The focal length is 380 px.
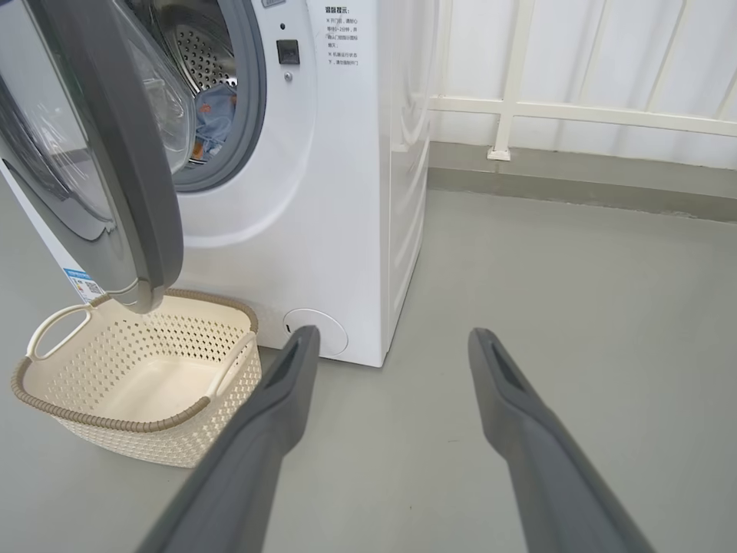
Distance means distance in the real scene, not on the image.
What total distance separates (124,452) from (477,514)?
1.383 ft

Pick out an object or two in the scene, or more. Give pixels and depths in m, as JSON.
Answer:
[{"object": "clothes", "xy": [213, 115], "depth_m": 0.537}, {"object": "steel drum", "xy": [205, 46], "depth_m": 0.634}, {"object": "basket", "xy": [122, 442], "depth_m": 0.417}, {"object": "washing machine", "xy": [351, 192], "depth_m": 0.409}]

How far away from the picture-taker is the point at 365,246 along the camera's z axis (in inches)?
17.53

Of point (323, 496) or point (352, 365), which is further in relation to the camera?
point (352, 365)

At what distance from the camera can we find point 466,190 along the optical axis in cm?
107.8

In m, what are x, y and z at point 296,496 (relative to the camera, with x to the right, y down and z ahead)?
(-0.084, 0.259, 0.443)

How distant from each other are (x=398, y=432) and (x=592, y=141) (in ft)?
3.30

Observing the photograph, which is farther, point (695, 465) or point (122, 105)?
point (695, 465)

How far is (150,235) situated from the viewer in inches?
9.41

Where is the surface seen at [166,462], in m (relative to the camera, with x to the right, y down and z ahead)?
(-0.246, 0.227, 0.461)

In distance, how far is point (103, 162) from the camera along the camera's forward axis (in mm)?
205

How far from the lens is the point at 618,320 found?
2.098ft

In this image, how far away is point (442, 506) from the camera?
0.42 m

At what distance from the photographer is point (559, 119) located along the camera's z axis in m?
1.03

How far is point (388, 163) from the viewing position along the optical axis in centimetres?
40.5

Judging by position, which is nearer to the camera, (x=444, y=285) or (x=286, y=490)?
(x=286, y=490)

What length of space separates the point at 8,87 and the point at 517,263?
0.85 metres

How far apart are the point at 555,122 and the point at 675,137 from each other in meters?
0.32
